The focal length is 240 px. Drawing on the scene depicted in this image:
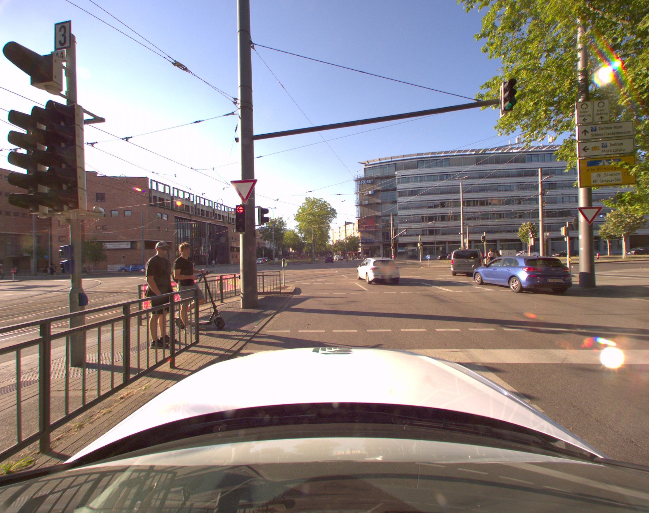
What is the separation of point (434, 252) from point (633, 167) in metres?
51.8

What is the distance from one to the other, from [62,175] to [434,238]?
205 feet

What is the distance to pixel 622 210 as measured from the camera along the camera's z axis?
1131cm

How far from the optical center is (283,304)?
26.2 feet

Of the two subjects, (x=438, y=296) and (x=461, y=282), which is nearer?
(x=438, y=296)

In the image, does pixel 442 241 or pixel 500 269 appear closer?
pixel 500 269

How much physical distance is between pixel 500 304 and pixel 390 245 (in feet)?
200

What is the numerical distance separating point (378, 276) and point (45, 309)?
13.4 m

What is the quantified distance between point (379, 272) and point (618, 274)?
14392mm

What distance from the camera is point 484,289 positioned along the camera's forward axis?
10.5 meters

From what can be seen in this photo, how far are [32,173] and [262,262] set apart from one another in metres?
65.5

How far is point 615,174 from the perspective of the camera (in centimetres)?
994

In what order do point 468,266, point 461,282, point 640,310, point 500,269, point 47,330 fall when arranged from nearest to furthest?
point 47,330
point 640,310
point 500,269
point 461,282
point 468,266

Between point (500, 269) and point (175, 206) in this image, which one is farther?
point (175, 206)

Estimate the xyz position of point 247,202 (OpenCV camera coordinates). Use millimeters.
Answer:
(-2542, -1616, 7525)

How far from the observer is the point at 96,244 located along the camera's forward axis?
4634 centimetres

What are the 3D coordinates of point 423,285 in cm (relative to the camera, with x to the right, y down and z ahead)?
(480, 152, 1237)

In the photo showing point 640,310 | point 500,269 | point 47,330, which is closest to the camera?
point 47,330

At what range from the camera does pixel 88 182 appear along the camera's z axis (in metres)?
3.29

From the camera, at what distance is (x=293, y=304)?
25.7 feet

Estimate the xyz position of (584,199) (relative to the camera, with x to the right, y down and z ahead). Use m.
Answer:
(59.90, -12.98, 56.93)

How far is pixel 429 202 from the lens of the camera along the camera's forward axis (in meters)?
58.7

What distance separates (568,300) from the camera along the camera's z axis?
25.3ft
